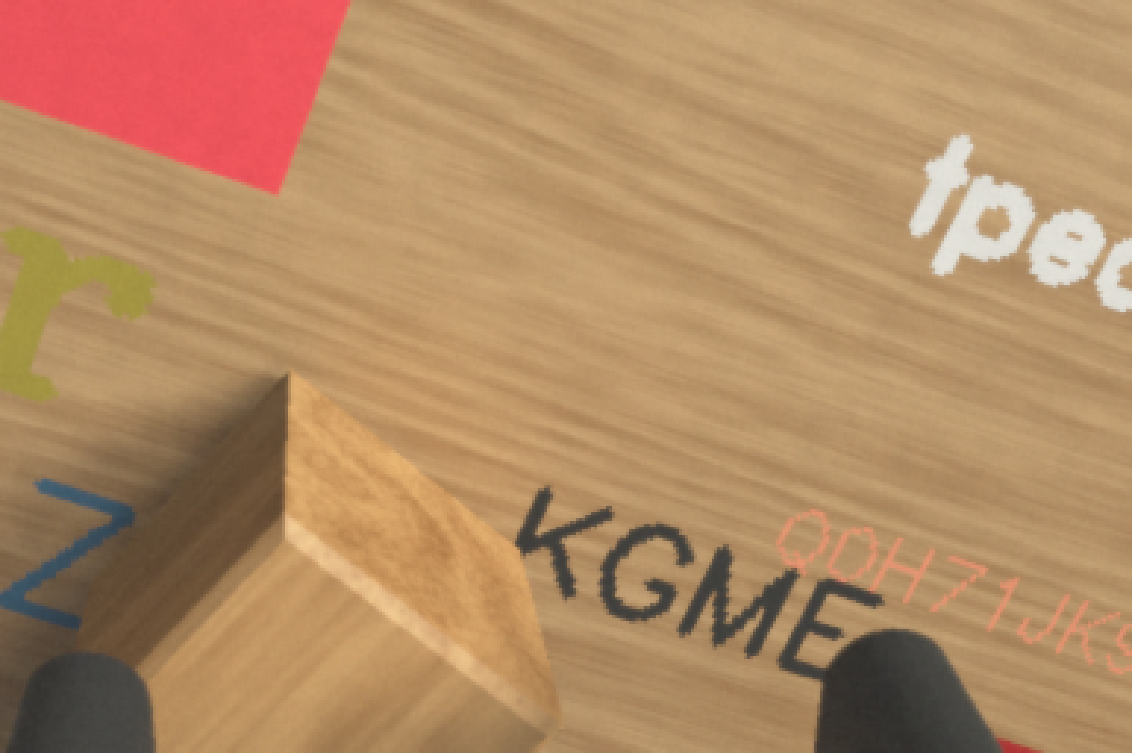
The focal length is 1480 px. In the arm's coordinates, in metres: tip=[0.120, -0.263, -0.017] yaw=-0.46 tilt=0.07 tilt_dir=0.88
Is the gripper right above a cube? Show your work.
Cube: pixel (324, 601)
Where the gripper would land: (441, 477)
Offset right in the image ~ -0.013 m
Offset up in the image ~ 0.006 m (measured in the arm's xy plane; from this camera angle, the point appears below the landing spot)
Image right, in the arm's axes = (cos(yaw), sin(yaw)) = (cos(-0.46), sin(-0.46)) = (0.896, -0.444)
Image up, in the arm's axes = (-sin(yaw), cos(yaw)) = (0.444, 0.896)
Move = offset right * image right + offset up * image up = -0.013 * (0.896, -0.444) + 0.006 * (0.444, 0.896) = (-0.009, 0.011) m
Target = tip + move = (0.120, -0.263) + (-0.009, 0.011) = (0.111, -0.252) m
Distance to move = sqrt((-0.009)**2 + 0.011**2) = 0.014 m
Lined up (within 0.02 m)? 0.014 < 0.02, so yes
